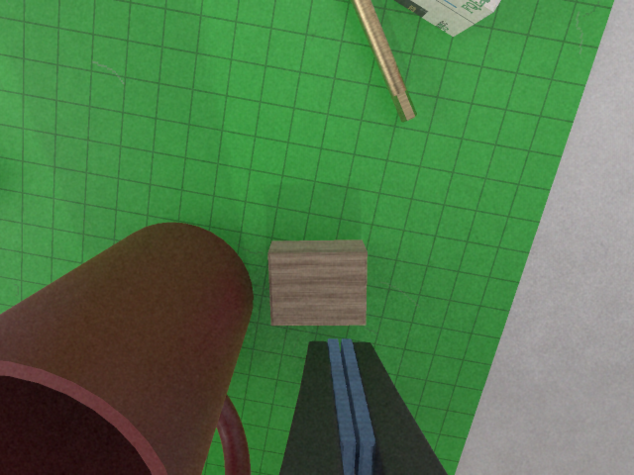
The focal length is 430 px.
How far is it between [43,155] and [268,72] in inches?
3.91

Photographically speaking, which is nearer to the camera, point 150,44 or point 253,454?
point 150,44

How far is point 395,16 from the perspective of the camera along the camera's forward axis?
160mm

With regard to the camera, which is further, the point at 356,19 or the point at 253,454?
the point at 253,454

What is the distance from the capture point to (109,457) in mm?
135

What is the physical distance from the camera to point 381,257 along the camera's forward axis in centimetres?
18.4

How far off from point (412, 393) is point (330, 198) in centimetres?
9.9

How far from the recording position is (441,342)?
19.5cm

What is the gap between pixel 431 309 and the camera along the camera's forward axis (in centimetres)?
19.1

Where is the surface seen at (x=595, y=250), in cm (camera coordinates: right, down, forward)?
(11.6, 0.6, 18.5)

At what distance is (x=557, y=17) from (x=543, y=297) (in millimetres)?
111

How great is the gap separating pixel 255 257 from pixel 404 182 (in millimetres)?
70

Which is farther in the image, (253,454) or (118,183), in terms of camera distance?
(253,454)

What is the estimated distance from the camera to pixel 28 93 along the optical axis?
0.541 feet

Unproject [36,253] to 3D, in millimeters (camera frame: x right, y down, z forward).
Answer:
(-123, 7, 182)

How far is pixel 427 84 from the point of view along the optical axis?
0.17 m

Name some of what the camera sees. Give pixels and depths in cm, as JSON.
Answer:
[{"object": "mug", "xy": [97, 348], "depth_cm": 8.5}, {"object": "block", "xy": [318, 282], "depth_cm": 16.6}]

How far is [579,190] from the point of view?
0.587 ft
